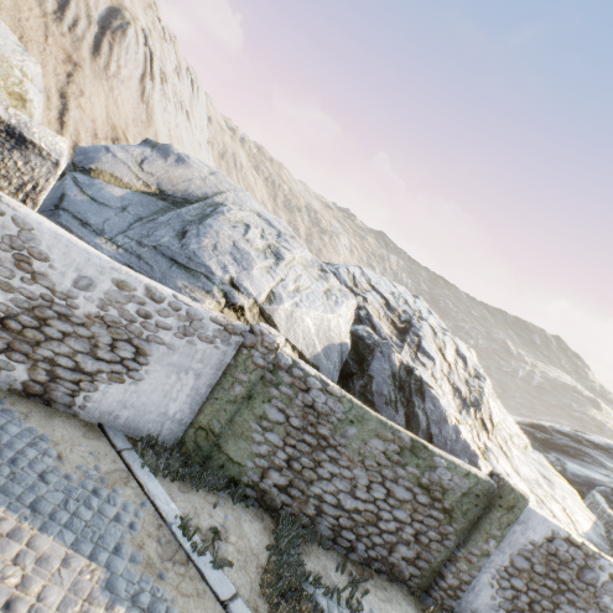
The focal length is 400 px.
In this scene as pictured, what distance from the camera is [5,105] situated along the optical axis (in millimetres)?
7149

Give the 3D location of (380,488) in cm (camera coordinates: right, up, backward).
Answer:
(157, -384, -867)

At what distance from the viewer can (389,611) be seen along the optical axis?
320 inches

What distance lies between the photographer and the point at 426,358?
16232 millimetres

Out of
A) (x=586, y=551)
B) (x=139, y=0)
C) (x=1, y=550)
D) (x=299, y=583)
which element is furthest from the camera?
(x=139, y=0)

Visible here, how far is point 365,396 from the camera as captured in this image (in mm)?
11329

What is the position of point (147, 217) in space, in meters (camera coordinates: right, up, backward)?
(-4.09, 2.31, -10.01)

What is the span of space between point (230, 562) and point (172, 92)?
41.7 m

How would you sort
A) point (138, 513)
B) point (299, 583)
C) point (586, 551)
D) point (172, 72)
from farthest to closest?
point (172, 72)
point (586, 551)
point (299, 583)
point (138, 513)

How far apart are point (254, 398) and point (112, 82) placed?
29461 mm

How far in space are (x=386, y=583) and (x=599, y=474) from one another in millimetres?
21335

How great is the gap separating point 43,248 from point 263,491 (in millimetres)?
6292

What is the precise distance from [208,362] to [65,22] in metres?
29.9

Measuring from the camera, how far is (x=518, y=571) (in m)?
9.17

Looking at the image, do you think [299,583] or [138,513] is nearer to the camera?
[138,513]

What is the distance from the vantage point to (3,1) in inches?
853

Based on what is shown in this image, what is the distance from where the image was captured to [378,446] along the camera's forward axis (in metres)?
8.52

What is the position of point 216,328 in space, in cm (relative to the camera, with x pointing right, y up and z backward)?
(-180, -43, -784)

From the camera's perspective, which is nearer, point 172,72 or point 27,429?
point 27,429

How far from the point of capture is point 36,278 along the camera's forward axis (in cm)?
670

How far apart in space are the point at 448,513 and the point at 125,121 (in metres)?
30.5

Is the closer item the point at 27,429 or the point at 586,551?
the point at 27,429

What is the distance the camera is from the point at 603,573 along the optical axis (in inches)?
368
